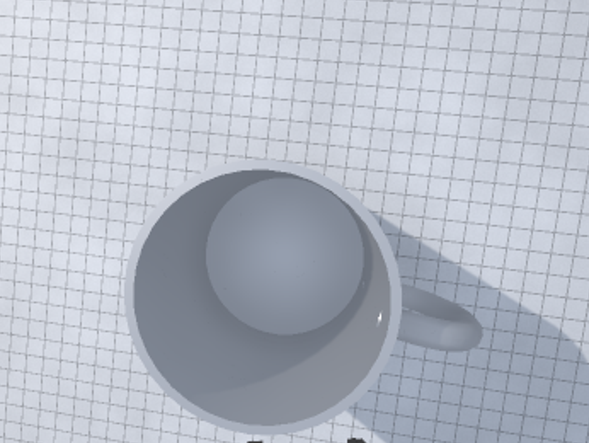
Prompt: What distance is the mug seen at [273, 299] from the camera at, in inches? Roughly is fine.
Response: 11 inches

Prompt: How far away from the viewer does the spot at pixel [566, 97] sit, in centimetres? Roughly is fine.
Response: 26 centimetres

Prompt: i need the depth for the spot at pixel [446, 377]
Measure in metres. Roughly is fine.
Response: 0.27 metres

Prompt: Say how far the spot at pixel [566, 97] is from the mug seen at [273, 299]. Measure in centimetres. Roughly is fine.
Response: 16 centimetres

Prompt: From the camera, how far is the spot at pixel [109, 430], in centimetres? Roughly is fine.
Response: 28 centimetres

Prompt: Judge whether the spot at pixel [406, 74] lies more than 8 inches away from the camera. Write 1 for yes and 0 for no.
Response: 1

